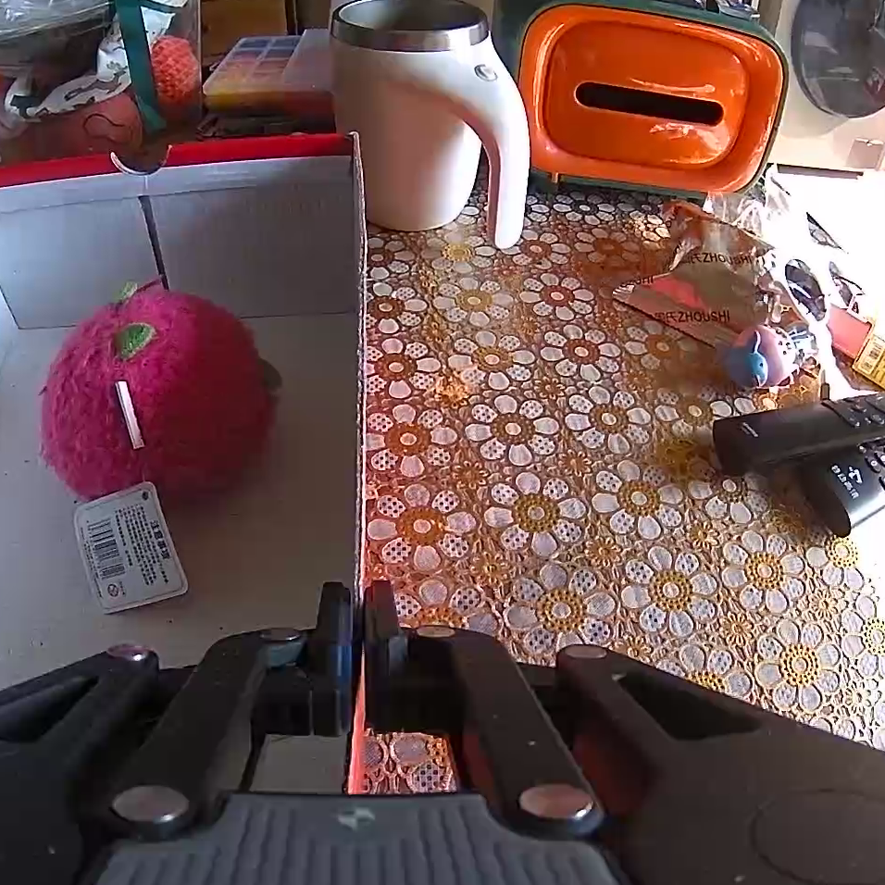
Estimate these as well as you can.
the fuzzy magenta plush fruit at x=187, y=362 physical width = 91 mm.
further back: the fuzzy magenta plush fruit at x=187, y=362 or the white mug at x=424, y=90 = The white mug.
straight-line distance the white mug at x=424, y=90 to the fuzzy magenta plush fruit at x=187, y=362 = 191 mm.
